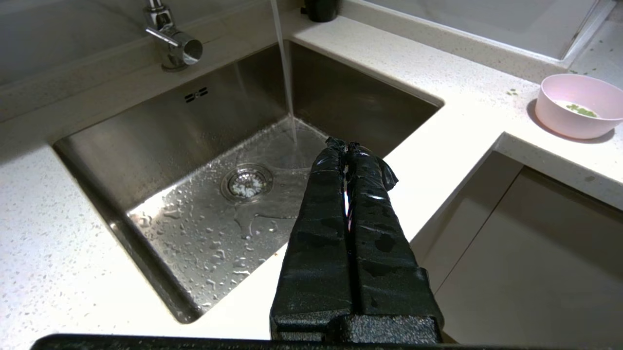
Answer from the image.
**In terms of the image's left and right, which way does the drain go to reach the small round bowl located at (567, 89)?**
right

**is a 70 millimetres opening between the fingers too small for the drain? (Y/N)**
Y

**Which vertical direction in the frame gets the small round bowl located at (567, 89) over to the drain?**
down

